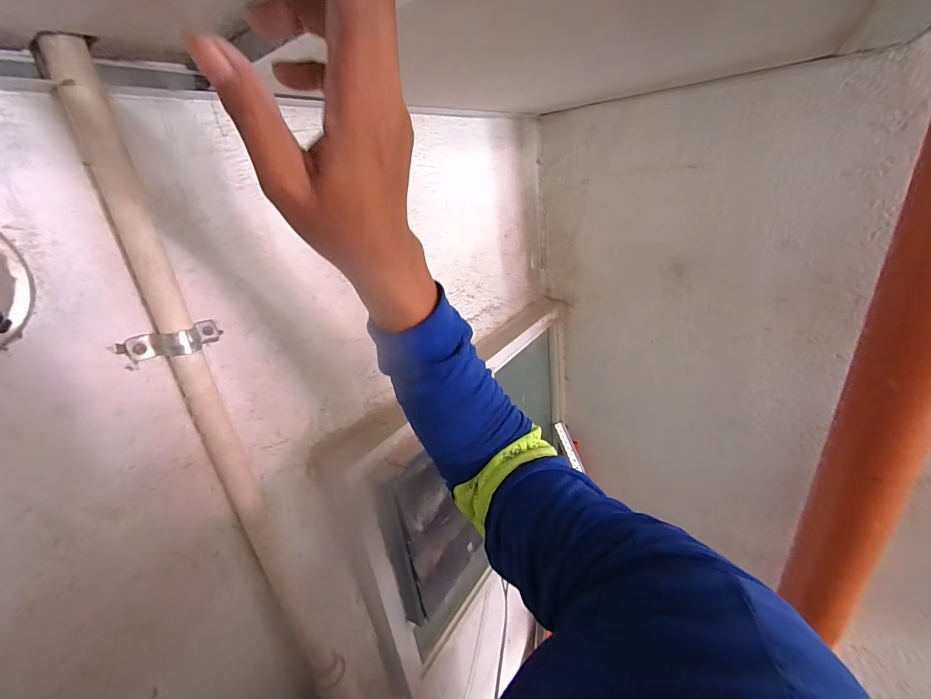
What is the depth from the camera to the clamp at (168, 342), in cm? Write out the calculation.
Opposite edges: (117, 354), (222, 330)
Real span across the line of sight ≈ 9.6 cm
Span in pixels = √((222 - 117)² + (354 - 330)²) = 108 px
Focal length ≈ 390 px
Depth = focal length · real span / span in pixels = 390 · 9.6 / 108 = 34.7 cm
